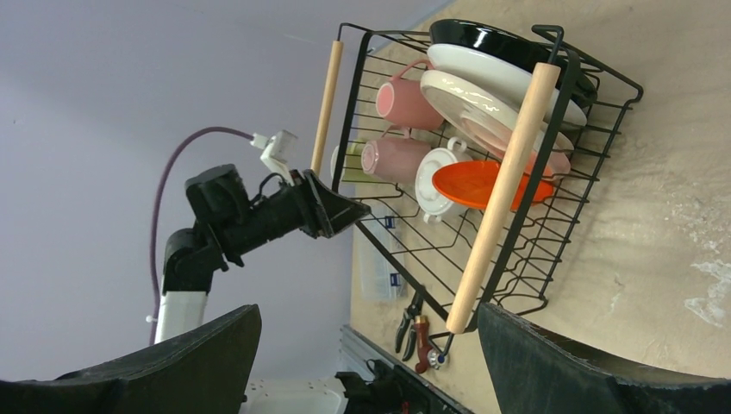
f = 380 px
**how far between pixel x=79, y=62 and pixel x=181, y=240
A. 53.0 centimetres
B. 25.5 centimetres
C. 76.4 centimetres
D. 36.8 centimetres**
A. 53.0 centimetres

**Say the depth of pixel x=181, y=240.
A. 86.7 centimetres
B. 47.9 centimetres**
B. 47.9 centimetres

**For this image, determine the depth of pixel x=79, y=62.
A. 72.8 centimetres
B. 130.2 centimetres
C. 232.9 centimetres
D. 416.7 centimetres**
A. 72.8 centimetres

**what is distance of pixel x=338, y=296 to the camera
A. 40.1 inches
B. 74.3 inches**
A. 40.1 inches

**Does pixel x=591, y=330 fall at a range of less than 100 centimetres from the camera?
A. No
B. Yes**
B. Yes

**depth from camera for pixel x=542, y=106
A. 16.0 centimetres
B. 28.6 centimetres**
B. 28.6 centimetres

